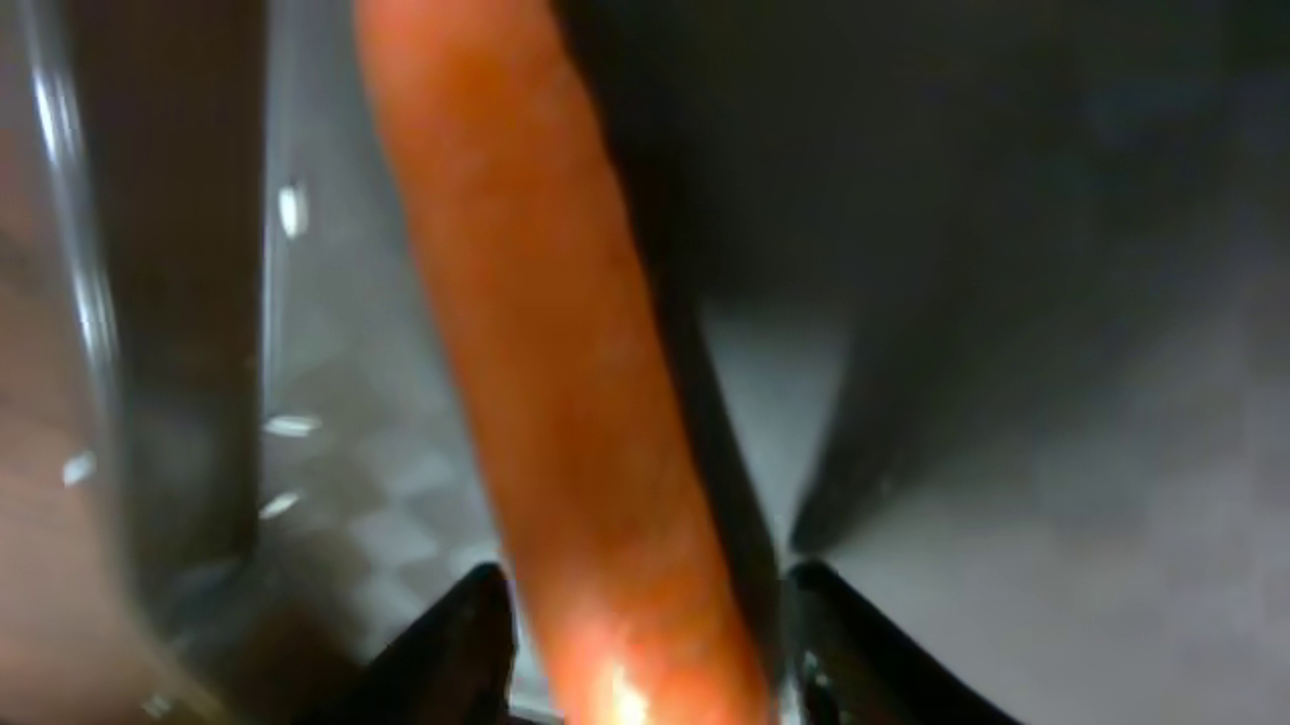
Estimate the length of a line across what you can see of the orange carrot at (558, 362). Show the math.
Real size ≈ 2.3 cm
Endpoints: (460, 393), (655, 333)
Size in pixels = sqrt((655 - 460)^2 + (393 - 333)^2) = 204 px
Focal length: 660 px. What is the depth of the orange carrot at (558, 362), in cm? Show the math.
Distance from the camera = focal length * real size / size in pixels = 660 * 2.3 / 204 = 7.4 cm
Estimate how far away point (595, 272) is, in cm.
6.8
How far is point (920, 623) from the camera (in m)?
0.110
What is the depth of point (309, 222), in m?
0.080
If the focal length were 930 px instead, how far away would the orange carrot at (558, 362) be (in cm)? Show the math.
Distance from the camera = focal length * real size / size in pixels = 930 * 2.3 / 204 = 10.5 cm
